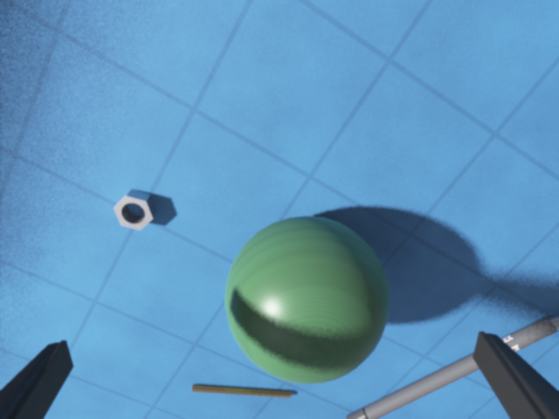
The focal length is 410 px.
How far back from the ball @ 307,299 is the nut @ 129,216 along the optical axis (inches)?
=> I'd say 1.6 inches.
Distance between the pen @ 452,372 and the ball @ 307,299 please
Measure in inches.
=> Looks like 4.6 inches.
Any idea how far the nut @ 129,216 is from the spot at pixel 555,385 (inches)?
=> roughly 8.6 inches
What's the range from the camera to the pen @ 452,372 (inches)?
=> Looks like 7.5 inches.
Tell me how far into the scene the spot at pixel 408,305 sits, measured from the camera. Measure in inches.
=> 7.1 inches.
